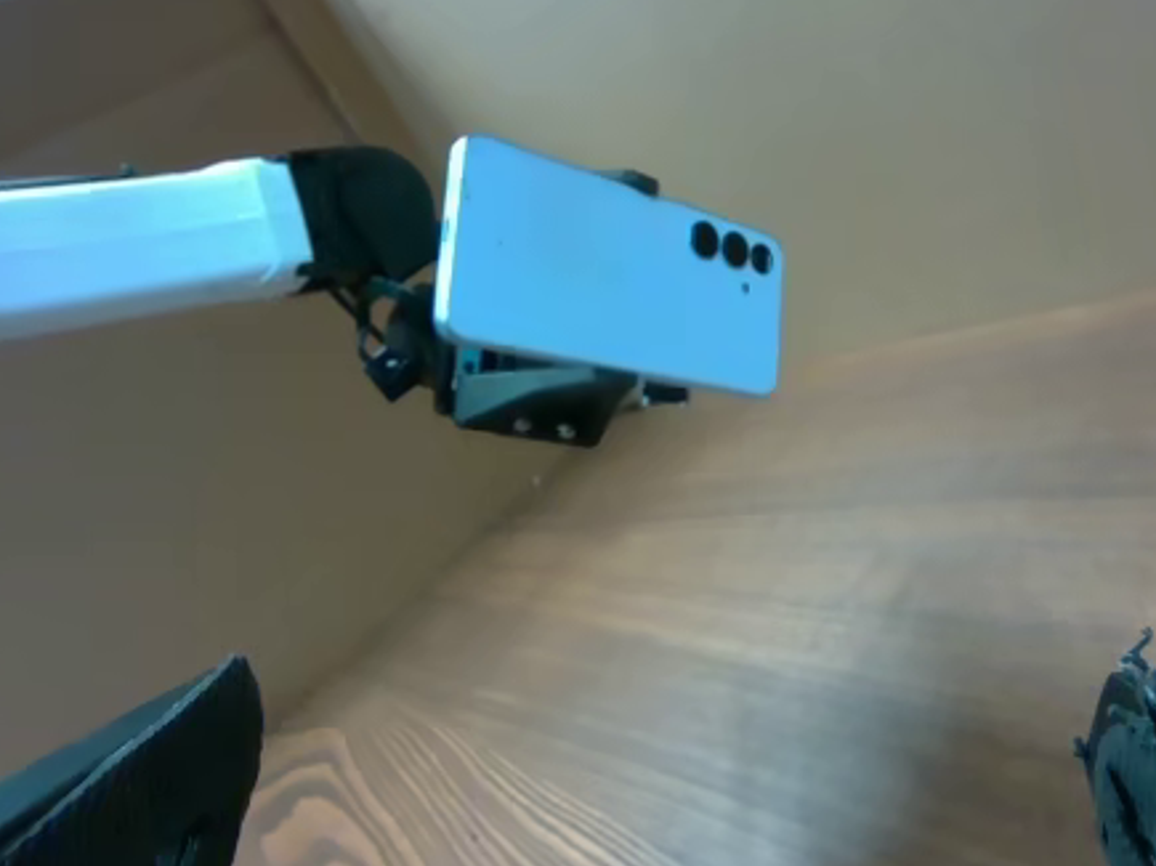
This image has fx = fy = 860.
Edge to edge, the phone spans 0.067 m.
